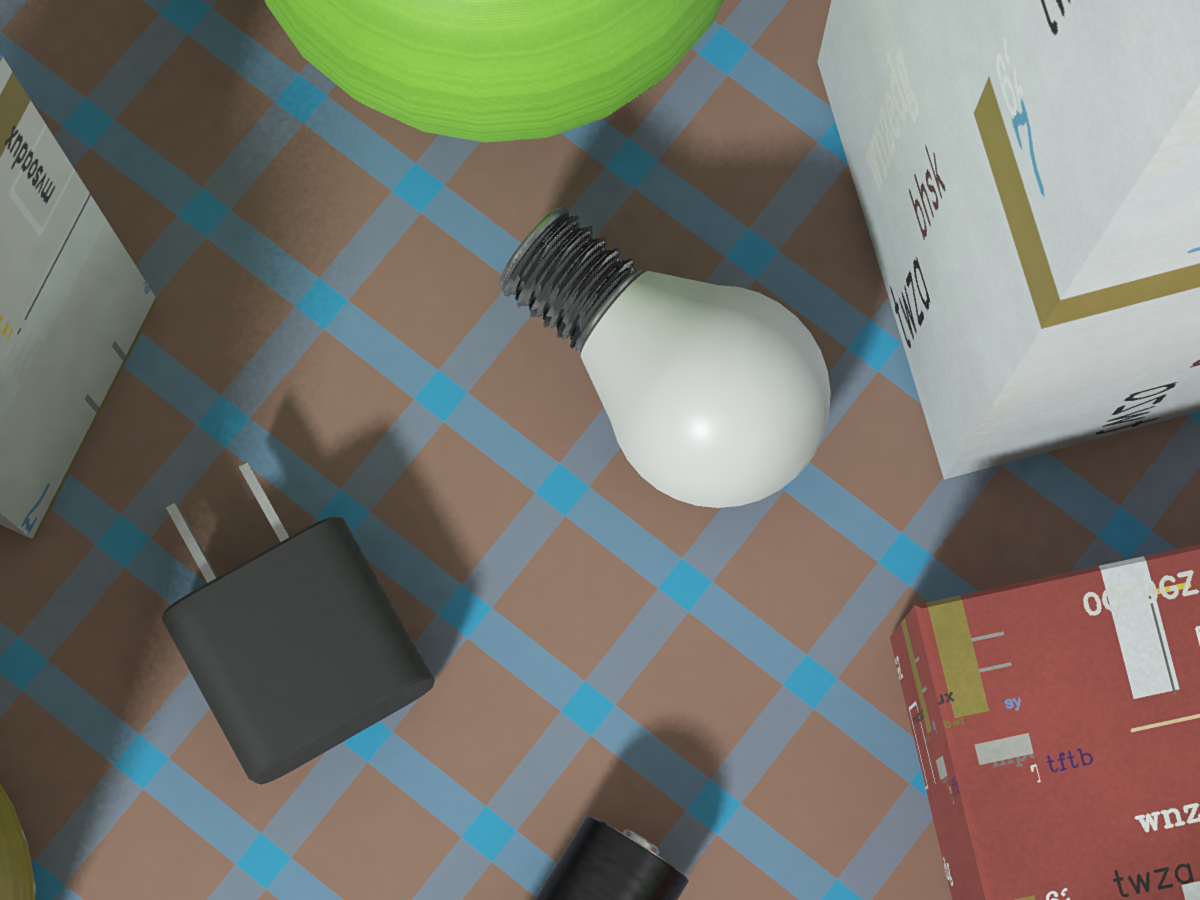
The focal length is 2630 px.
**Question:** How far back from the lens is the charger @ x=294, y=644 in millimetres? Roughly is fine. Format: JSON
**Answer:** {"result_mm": 393}

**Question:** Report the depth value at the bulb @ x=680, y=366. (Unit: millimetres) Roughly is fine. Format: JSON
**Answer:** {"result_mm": 387}

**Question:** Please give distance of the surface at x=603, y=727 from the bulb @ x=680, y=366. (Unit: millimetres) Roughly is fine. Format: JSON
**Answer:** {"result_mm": 61}

